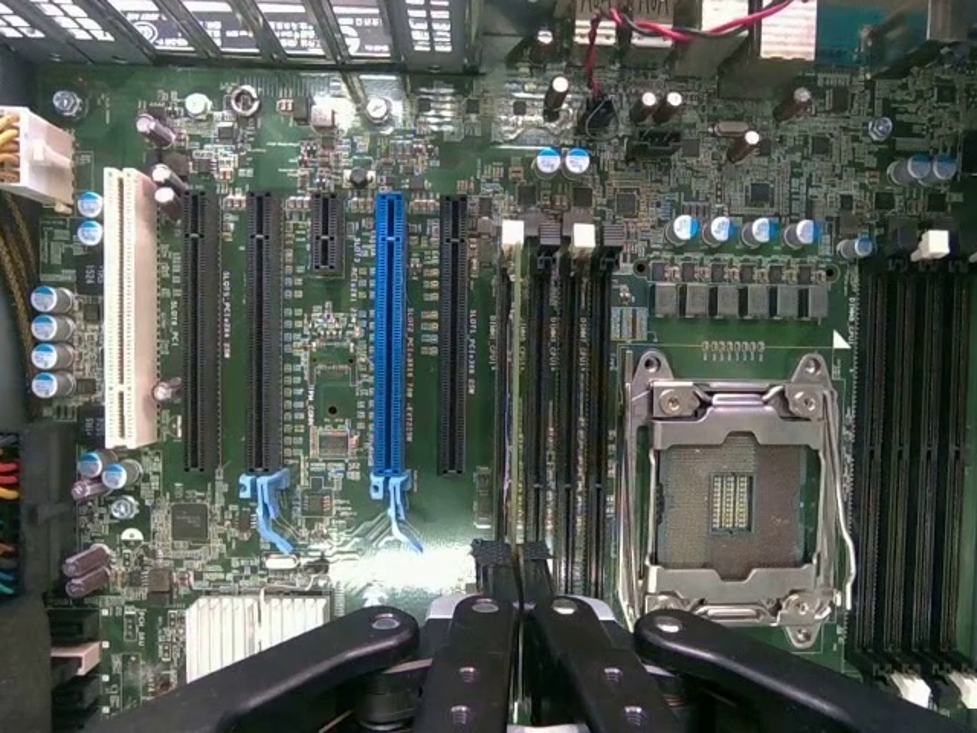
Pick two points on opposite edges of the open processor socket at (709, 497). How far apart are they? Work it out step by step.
True span ≈ 7.6 cm
Edge pixels: (622, 495), (843, 501)
Span in the image = √((843 − 622)² + (501 − 495)²) = 221 px
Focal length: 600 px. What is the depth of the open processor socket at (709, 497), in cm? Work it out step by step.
Depth = focal length × true span ÷ span in the image = 600 × 7.6 ÷ 221 = 20.6 cm
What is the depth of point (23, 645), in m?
0.167
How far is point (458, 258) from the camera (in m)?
0.198
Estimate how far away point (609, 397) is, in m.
0.204
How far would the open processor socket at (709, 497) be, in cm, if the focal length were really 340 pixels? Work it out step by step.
Depth = focal length × true span ÷ span in the image = 340 × 7.6 ÷ 221 = 11.7 cm
